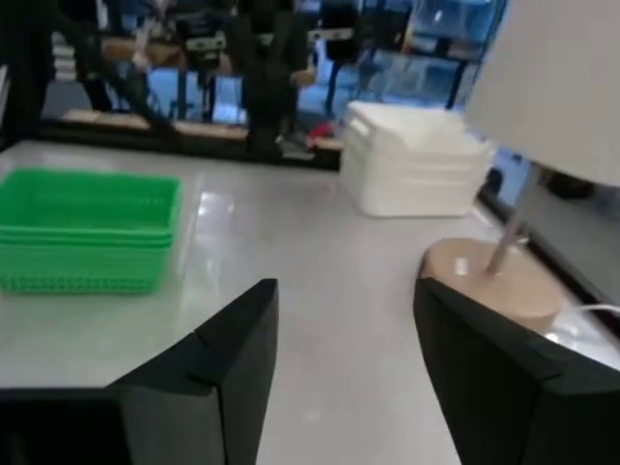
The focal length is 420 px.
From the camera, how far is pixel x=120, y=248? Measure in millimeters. 331 mm
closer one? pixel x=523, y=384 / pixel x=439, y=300 pixel x=523, y=384
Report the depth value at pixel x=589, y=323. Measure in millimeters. 428 mm
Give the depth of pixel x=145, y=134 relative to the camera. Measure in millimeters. 689 mm
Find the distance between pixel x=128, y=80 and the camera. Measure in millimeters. 631 mm
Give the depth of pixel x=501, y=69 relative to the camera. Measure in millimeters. 328 mm
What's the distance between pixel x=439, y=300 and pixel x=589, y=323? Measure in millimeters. 436 mm
